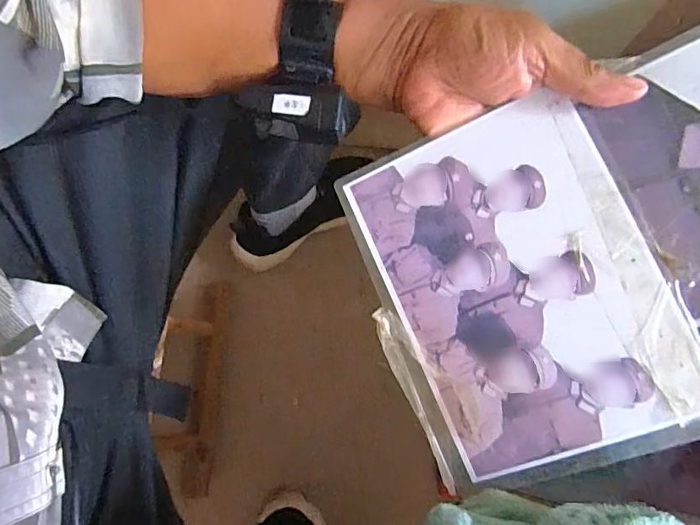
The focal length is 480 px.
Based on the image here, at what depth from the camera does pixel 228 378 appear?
0.817 m

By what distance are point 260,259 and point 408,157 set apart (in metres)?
0.525

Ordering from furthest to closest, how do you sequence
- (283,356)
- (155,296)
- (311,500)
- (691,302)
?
(283,356), (311,500), (155,296), (691,302)

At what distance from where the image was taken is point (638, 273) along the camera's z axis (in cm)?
28.7

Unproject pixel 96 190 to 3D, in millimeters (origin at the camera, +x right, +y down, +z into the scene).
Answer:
(-207, -59, 386)

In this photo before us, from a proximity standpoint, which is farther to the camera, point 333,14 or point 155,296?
point 155,296

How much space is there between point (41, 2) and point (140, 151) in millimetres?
133

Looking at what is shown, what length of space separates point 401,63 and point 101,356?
324 mm

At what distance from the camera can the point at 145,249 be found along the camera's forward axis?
1.340 ft

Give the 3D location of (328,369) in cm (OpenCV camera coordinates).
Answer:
(-3.7, 18.4, 82.8)

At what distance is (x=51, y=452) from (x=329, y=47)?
293mm

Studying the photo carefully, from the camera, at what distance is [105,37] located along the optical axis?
11.47 inches

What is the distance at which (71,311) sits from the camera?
356mm

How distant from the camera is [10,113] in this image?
29.7 cm

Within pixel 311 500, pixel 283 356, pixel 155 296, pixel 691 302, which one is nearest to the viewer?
pixel 691 302

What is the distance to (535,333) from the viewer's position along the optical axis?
11.84 inches

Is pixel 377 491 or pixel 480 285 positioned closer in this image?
pixel 480 285

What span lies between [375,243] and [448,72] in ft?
0.375

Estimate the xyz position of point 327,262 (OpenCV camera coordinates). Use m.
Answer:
(-0.040, -0.001, 0.856)

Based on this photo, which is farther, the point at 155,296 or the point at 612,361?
the point at 155,296

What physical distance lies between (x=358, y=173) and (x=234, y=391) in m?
0.593

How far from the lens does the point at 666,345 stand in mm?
285

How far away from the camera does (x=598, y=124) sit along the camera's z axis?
11.69 inches
